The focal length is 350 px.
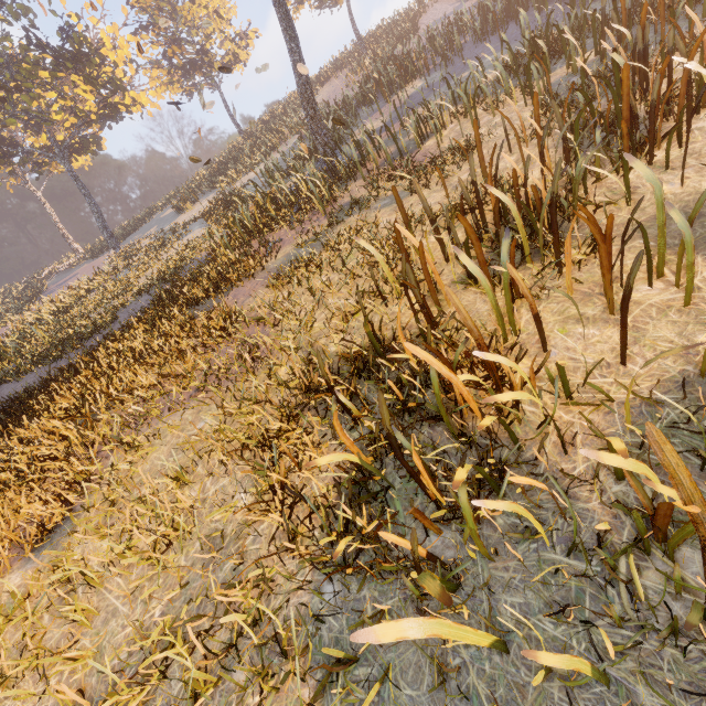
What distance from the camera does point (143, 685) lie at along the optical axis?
9.02 feet

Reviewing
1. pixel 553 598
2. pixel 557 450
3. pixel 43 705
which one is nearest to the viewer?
pixel 553 598

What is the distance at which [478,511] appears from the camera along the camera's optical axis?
2.29 meters

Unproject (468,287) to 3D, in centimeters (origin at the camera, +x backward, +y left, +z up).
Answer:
(-420, -137, 78)

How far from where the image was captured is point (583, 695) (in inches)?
66.6

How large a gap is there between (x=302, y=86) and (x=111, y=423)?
428 inches

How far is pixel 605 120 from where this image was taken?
4848 mm

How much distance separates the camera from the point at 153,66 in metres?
33.1

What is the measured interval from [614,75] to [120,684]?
924cm

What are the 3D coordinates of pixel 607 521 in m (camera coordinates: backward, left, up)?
(-2.07, -1.49, -0.99)

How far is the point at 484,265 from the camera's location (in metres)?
3.59

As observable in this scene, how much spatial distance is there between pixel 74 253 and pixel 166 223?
2395 centimetres

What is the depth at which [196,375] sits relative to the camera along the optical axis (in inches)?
238

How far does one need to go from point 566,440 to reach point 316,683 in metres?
2.34

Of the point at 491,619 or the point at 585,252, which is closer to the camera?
the point at 491,619

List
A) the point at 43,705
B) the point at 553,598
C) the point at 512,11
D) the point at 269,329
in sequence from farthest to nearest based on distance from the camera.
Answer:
the point at 512,11 → the point at 269,329 → the point at 43,705 → the point at 553,598

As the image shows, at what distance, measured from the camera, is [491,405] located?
110 inches

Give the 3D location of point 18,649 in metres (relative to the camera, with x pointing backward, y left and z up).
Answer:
(-3.64, 3.45, -3.06)

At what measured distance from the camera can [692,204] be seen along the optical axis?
3.56m

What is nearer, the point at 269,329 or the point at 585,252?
the point at 585,252

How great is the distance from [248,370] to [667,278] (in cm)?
465

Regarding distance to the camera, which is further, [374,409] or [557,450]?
[374,409]

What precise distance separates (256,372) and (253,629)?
3.22m
